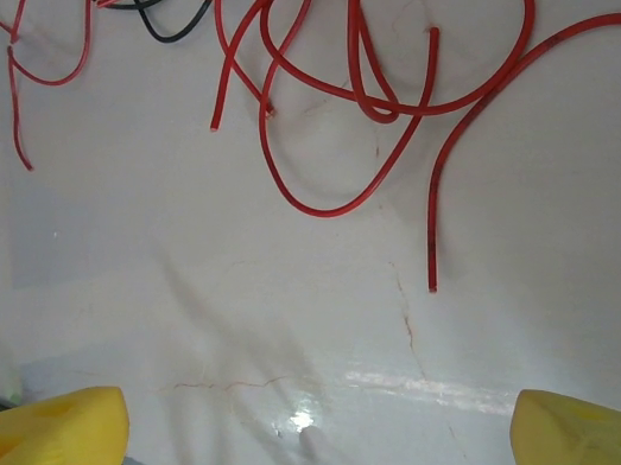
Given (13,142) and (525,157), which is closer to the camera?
(525,157)

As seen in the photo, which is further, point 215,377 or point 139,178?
point 139,178

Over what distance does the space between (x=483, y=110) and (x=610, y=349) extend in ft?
0.302

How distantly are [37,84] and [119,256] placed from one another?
17.4 centimetres

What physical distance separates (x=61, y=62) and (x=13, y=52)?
0.284 feet

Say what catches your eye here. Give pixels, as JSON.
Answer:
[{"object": "red cables", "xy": [352, 91]}, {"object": "black cable", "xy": [165, 38]}]

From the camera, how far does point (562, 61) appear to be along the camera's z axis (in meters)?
0.154

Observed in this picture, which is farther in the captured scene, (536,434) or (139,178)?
(139,178)

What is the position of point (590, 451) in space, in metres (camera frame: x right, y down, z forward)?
(0.042, 0.033, 0.068)

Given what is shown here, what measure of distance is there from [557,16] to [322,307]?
0.482 feet

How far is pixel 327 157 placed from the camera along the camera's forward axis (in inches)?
8.40

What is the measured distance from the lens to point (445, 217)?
18.1 cm

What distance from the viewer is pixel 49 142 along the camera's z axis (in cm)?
37.5

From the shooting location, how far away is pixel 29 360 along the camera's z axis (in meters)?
0.429

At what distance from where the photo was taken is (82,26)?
33.4 centimetres

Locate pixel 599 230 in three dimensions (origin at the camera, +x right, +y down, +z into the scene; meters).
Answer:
(0.094, -0.001, 0.150)

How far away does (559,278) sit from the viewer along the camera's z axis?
0.158 meters

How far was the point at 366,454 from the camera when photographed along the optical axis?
8.26 inches
